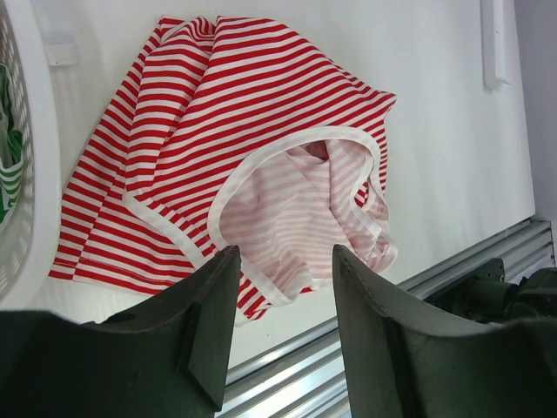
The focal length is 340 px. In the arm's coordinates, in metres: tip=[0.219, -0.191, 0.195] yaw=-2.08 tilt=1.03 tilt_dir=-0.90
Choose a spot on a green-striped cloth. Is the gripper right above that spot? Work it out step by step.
Green-striped cloth: at (10, 137)
Where the gripper would land: (188, 240)
Error right in the image ≈ -0.115 m
Error up in the image ≈ 0.066 m
Image right, in the arm's axes = (cos(yaw), sin(yaw)) = (cos(-2.08), sin(-2.08)) = (-0.487, -0.873)
Image up, in the arm's axes = (-sin(yaw), cos(yaw)) = (0.873, -0.487)
Move = error right × image right + error up × image up = -0.115 × (-0.487, -0.873) + 0.066 × (0.873, -0.487) = (0.114, 0.068) m
Goal = tip + move = (0.219, -0.191) + (0.114, 0.068) = (0.333, -0.123) m
Distance to move = √(0.114² + 0.068²) = 0.133 m
Lined up (within 0.02 m)? 0.133 ≥ 0.02, so no
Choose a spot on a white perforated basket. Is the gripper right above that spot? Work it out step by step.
White perforated basket: at (30, 235)
Where the gripper would land: (188, 240)
Error right in the image ≈ -0.101 m
Error up in the image ≈ 0.007 m
Image right, in the arm's axes = (cos(yaw), sin(yaw)) = (cos(-2.08), sin(-2.08)) = (-0.487, -0.873)
Image up, in the arm's axes = (-sin(yaw), cos(yaw)) = (0.873, -0.487)
Move = error right × image right + error up × image up = -0.101 × (-0.487, -0.873) + 0.007 × (0.873, -0.487) = (0.055, 0.085) m
Goal = tip + move = (0.219, -0.191) + (0.055, 0.085) = (0.274, -0.106) m
Distance to move = √(0.055² + 0.085²) = 0.101 m
Lined up (within 0.02 m)? 0.101 ≥ 0.02, so no
